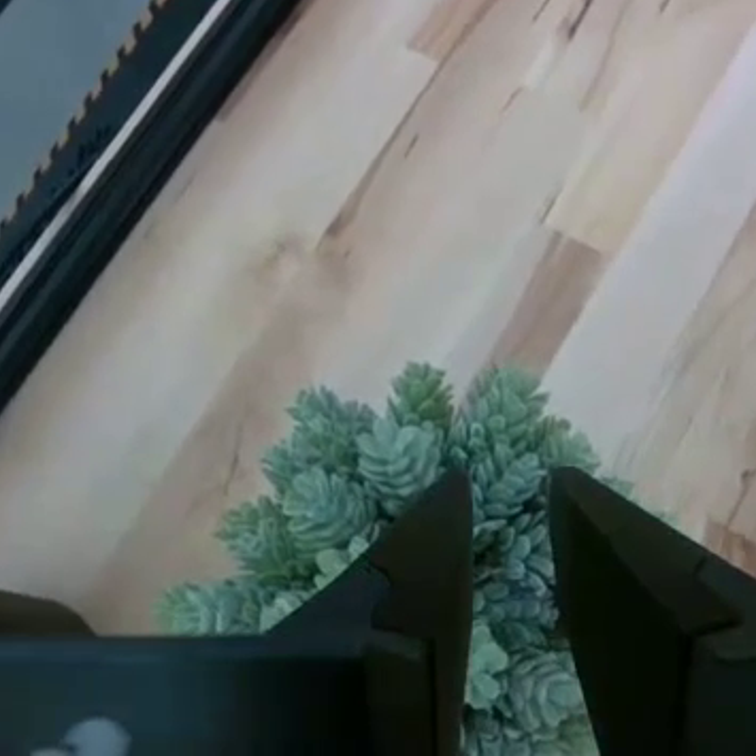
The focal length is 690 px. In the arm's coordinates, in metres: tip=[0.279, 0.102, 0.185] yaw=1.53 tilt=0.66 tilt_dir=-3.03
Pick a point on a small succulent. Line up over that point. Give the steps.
Small succulent: at (399, 469)
Spot straight below the gripper: (520, 538)
Gap right in the picture ~ -0.031 m
Gap up in the picture ~ 0.017 m
Picture right, in the arm's axes = (cos(yaw), sin(yaw)) = (cos(1.53), sin(1.53)) = (0.041, 0.999)
Picture up, in the arm's axes = (-sin(yaw), cos(yaw)) = (-0.999, 0.041)
Move = gap right * picture right + gap up * picture up = -0.031 * (0.041, 0.999) + 0.017 * (-0.999, 0.041) = (-0.018, -0.030) m
Target = tip + move = (0.279, 0.102) + (-0.018, -0.030) = (0.261, 0.072) m
Length of the move = sqrt((-0.018)**2 + (-0.030)**2) = 0.035 m
Lined up to begin with (within 0.02 m)? 0.035 >= 0.02, so no
